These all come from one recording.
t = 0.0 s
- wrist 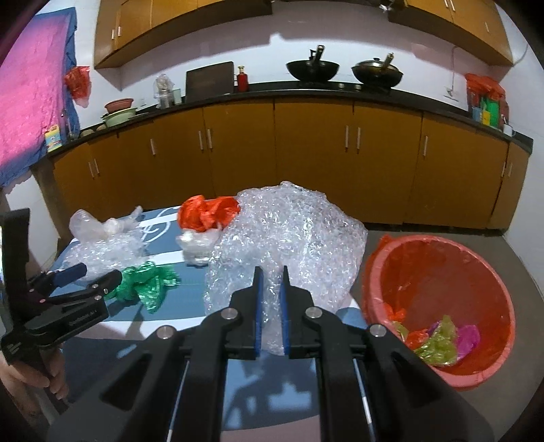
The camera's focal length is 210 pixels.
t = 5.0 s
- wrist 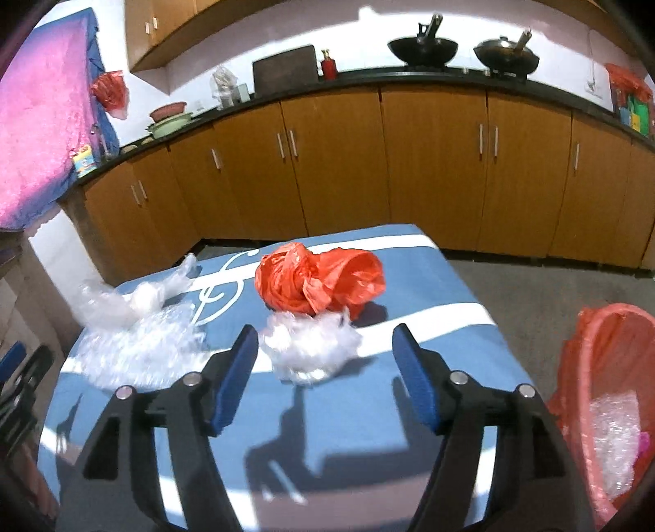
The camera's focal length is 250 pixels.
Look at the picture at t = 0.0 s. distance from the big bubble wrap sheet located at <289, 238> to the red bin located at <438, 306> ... 16 inches.
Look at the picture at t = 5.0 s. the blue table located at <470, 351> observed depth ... 7 inches.
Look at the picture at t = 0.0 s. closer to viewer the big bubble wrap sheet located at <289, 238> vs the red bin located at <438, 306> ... The big bubble wrap sheet.
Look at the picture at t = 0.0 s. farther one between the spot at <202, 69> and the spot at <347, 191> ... The spot at <202, 69>.
